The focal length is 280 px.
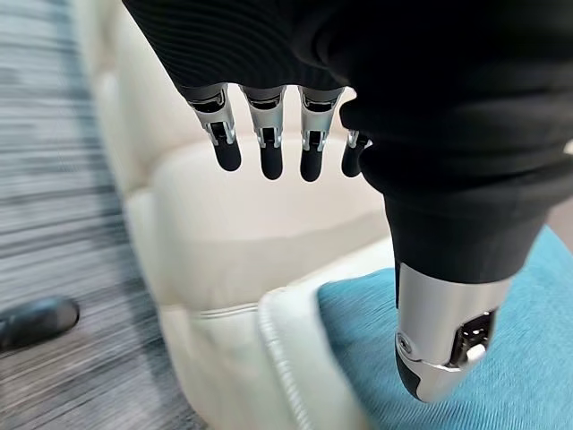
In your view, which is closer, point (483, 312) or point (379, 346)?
point (483, 312)

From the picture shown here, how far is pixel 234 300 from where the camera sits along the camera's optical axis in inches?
10.80

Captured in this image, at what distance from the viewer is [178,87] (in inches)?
3.84

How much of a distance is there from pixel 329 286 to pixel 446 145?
23.5 cm

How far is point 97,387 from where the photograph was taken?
47.1 centimetres

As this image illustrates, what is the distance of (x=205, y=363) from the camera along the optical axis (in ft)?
1.169

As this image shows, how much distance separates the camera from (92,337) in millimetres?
481

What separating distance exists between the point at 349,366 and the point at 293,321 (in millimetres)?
60

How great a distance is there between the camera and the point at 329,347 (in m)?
0.234

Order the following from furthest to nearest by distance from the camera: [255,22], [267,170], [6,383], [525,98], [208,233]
1. [6,383]
2. [208,233]
3. [267,170]
4. [255,22]
5. [525,98]

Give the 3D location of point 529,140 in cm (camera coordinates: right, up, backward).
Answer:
(3.7, 1.4, -4.3)

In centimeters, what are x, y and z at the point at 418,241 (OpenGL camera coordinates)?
(2.7, -0.2, -6.1)

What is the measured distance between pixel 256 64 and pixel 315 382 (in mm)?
233

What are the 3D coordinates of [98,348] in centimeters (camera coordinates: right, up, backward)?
(-33.4, -20.1, -48.3)

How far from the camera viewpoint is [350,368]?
0.726 feet

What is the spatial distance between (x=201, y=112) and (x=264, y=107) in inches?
1.23

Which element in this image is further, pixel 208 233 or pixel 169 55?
pixel 208 233

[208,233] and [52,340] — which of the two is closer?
[208,233]

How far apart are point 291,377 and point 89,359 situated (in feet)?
1.371

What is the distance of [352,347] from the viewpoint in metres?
0.228

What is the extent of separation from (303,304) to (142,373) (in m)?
0.428

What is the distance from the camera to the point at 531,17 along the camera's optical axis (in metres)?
0.035

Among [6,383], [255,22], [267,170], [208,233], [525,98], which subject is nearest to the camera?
[525,98]
